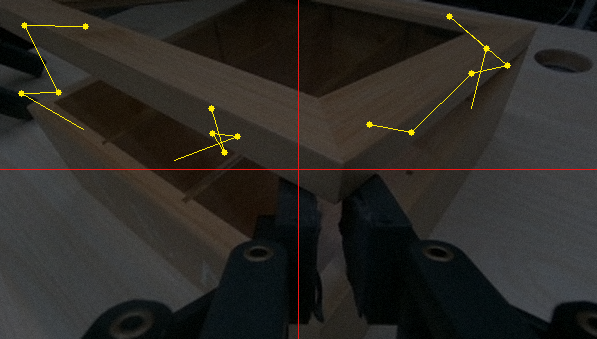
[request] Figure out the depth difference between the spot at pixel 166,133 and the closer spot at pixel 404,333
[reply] 5.9 in.
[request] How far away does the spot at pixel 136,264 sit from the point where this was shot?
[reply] 8.8 in.
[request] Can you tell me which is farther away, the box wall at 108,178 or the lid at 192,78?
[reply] The box wall.
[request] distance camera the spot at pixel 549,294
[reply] 7.6 in.
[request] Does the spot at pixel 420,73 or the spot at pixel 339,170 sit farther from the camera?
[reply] The spot at pixel 420,73.
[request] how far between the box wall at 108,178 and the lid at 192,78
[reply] 4.5 in.
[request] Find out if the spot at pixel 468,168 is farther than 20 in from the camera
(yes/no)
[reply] No.
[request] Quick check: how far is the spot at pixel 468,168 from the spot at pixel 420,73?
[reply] 5.0 in.
